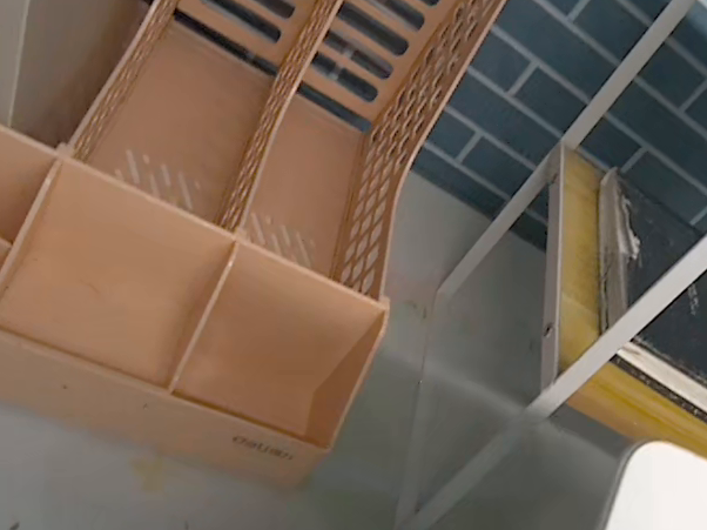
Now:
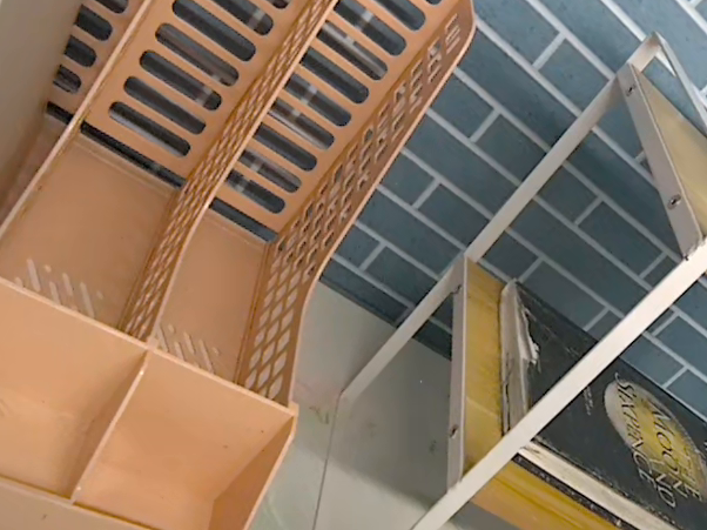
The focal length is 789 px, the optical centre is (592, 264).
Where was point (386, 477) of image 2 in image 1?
[484, 374]
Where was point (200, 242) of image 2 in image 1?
[291, 130]
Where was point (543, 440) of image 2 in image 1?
[643, 340]
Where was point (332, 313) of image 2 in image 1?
[428, 205]
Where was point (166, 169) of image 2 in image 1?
[259, 57]
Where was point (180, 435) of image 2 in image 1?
[274, 327]
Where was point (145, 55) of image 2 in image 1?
out of view
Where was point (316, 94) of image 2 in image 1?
out of view
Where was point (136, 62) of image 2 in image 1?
out of view
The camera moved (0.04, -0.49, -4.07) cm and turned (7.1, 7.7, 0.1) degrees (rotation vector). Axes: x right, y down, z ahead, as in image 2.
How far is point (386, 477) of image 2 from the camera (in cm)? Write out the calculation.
Match in image 1: (484, 374)
Lens distortion: small, but non-square pixels can throw off triangulation
Depth: about 60.2 cm
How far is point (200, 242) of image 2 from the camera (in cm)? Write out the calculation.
Match in image 1: (291, 130)
Lens distortion: small, but non-square pixels can throw off triangulation
Depth: about 61.1 cm
